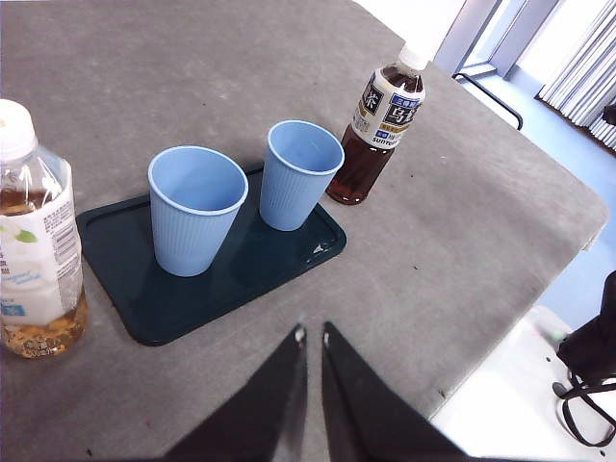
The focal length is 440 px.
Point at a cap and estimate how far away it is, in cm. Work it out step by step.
Pixel: (17, 139)
Edges: (18, 104), (18, 158)
Span in pixels = 158 - 104 = 54 px
Actual span: about 2.8 cm
Depth = focal length * actual span / span in pixels = 440 * 2.8 / 54 = 22.8 cm
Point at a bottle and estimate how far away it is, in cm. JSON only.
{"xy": [43, 307], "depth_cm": 29.8}
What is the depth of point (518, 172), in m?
0.793
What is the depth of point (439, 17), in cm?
146.7
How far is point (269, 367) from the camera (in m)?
0.096
